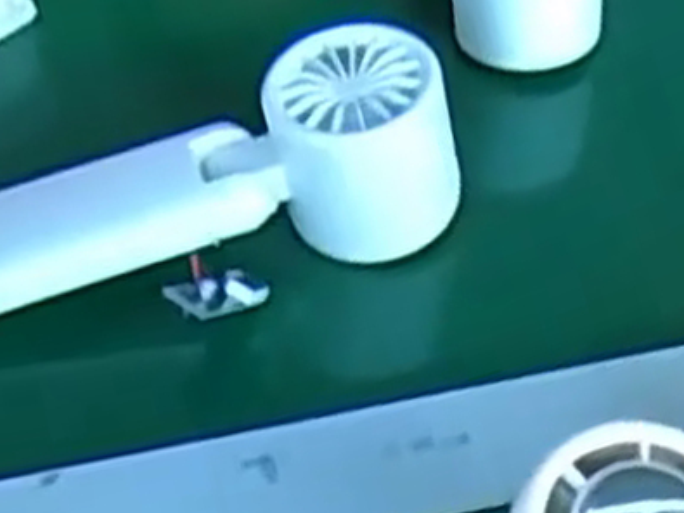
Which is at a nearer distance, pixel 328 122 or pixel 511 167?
pixel 328 122

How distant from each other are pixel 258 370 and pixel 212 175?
0.207ft

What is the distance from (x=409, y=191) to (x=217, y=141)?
6.2 centimetres

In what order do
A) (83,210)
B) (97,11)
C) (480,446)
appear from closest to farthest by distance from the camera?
(480,446) → (83,210) → (97,11)

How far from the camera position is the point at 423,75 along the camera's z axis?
1.364ft

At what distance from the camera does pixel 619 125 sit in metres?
0.973

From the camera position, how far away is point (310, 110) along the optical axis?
412mm

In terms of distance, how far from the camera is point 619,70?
961 mm

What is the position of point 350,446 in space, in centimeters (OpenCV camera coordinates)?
(0.3, 5.4, 38.7)

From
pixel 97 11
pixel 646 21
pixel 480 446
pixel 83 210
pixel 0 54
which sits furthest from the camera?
pixel 646 21

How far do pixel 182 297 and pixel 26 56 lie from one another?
0.624ft

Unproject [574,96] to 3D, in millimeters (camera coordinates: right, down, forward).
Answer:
(92, -64, 539)

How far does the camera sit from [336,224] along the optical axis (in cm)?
43.1

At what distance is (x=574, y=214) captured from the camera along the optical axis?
1005 mm

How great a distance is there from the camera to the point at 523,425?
38.6 centimetres

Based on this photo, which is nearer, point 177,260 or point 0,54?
point 177,260

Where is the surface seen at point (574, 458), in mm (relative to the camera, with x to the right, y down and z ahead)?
(51, 44, 296)

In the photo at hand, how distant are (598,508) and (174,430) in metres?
0.197

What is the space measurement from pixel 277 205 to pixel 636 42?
1.904 feet

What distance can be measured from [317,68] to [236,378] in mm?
102

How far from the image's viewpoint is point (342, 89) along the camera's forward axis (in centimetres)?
41.6

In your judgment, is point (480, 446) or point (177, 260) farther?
point (177, 260)

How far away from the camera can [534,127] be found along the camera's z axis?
54.2 cm
